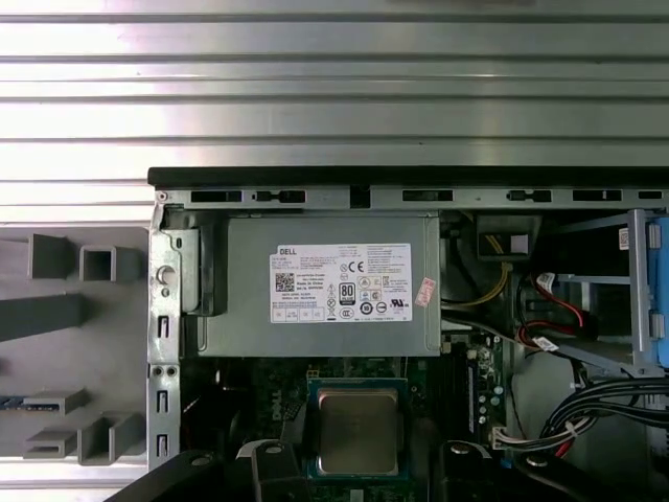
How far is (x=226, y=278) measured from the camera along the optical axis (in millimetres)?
226

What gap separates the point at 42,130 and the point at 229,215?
29.1 centimetres

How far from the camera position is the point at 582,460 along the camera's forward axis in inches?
14.96

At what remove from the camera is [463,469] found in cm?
9.9

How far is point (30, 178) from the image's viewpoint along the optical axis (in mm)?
387

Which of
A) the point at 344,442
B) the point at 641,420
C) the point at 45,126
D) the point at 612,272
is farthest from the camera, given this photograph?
the point at 45,126

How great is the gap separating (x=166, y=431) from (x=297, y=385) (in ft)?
0.535

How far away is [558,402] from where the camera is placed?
375mm

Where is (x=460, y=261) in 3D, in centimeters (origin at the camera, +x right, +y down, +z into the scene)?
(11.5, 0.5, 38.0)

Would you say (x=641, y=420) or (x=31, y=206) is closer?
(x=641, y=420)

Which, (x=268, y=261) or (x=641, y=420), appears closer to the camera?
(x=268, y=261)

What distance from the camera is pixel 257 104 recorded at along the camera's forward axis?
39.1 cm

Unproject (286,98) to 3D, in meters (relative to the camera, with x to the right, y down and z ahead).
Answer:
(-0.045, -0.149, 0.391)

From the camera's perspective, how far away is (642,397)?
11.49 inches

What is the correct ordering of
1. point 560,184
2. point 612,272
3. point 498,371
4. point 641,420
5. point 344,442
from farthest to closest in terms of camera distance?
point 498,371 → point 641,420 → point 612,272 → point 560,184 → point 344,442

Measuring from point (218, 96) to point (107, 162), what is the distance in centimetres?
12.3

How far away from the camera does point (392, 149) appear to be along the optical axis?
1.277 feet

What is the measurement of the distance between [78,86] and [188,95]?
10.6 cm

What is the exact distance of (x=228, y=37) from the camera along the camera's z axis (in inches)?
15.44

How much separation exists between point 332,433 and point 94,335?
1.033 feet

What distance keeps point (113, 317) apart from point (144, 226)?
88 millimetres

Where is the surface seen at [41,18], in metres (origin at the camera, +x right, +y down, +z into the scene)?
(-0.281, -0.228, 0.392)

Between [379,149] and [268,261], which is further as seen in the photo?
[379,149]
